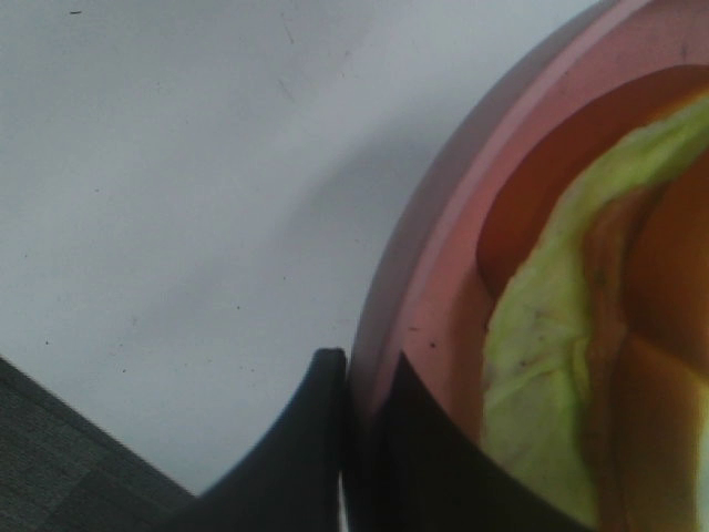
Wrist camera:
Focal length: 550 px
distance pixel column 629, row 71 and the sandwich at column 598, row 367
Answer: I'd say 2.5 inches.
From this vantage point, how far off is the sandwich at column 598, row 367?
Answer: Roughly 4.7 inches.
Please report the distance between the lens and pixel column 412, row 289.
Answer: Close to 3.6 inches.
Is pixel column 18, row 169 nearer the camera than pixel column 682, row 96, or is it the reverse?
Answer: Pixel column 682, row 96, I think.
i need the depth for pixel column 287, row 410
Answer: It's roughly 3.5 inches from the lens.
